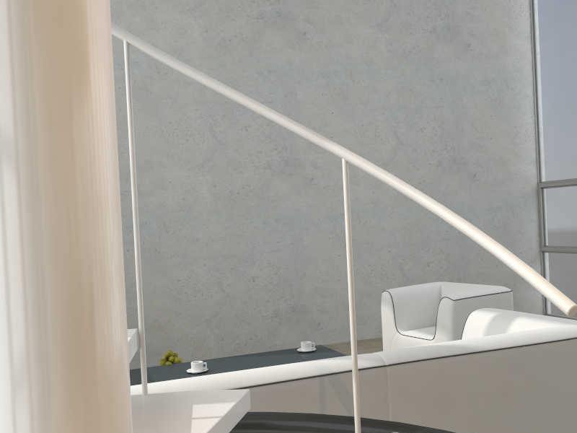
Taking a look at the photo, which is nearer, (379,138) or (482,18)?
(379,138)

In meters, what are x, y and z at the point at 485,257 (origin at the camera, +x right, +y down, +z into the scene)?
(2.30, 0.47, 7.38)

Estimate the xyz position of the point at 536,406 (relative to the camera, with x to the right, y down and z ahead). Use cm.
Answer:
(116, 89, 294)

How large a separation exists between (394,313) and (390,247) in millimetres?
1895

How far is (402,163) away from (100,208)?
20.7ft

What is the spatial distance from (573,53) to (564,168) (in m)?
1.28

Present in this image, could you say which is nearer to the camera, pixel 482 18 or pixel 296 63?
pixel 296 63

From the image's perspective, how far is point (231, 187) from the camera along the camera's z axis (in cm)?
631

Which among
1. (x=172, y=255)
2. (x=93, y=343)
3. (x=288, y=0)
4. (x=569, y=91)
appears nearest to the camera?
(x=93, y=343)

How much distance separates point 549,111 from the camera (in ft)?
24.6

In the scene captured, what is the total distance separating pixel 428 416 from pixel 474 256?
4.86 metres

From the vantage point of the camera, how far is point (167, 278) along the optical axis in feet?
19.9

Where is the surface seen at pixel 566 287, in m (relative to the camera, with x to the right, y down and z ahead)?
(3.24, 0.83, 7.35)

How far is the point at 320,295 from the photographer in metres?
6.62

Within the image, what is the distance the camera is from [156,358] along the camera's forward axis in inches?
237

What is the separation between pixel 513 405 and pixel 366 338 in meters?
3.94

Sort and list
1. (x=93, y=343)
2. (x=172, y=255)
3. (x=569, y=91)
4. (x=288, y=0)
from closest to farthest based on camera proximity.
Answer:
(x=93, y=343) → (x=172, y=255) → (x=288, y=0) → (x=569, y=91)

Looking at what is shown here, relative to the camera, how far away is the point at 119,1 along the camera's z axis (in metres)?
5.98

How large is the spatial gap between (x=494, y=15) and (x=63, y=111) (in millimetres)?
7499

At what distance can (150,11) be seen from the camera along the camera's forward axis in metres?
6.08

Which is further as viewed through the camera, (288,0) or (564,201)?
(564,201)

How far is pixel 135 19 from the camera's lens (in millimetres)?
6022

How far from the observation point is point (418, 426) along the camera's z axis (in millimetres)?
1799
